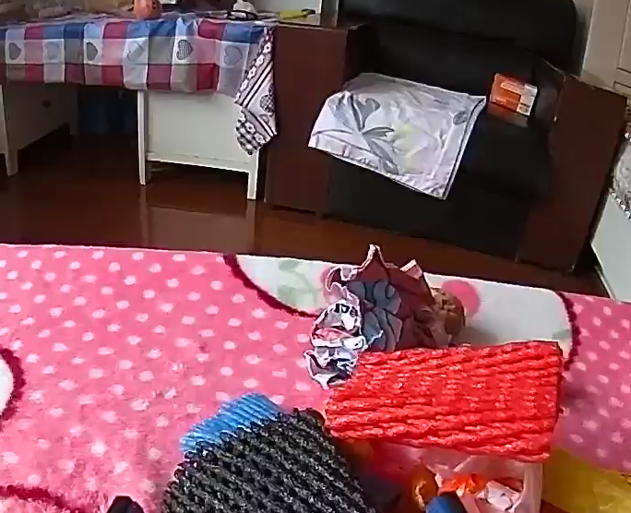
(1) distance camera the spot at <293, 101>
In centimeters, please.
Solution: ~145.0cm
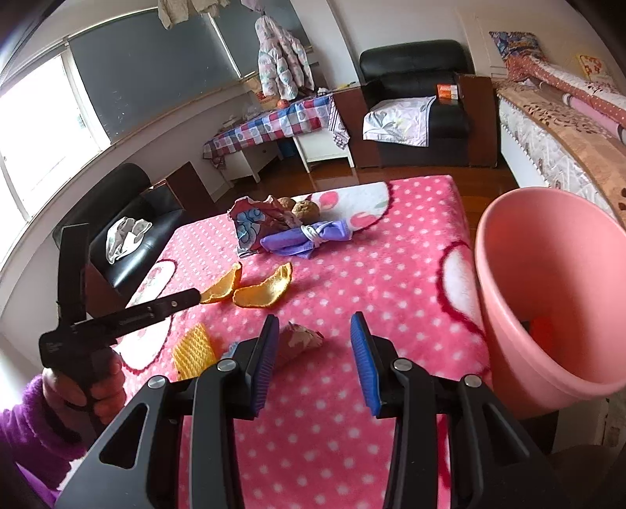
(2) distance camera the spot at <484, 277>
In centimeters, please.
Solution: ~13.5cm
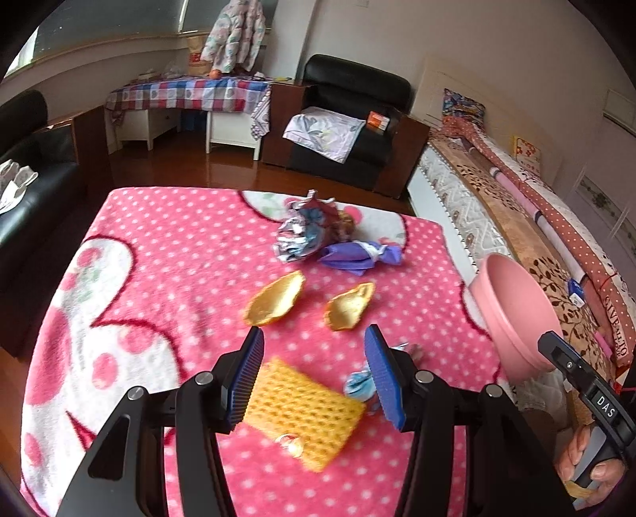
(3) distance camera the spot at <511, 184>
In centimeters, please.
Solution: ~79.8cm
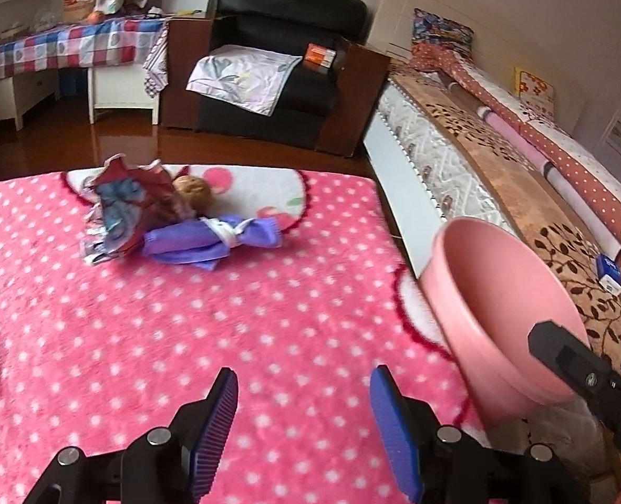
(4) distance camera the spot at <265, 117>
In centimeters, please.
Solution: ~129.6cm
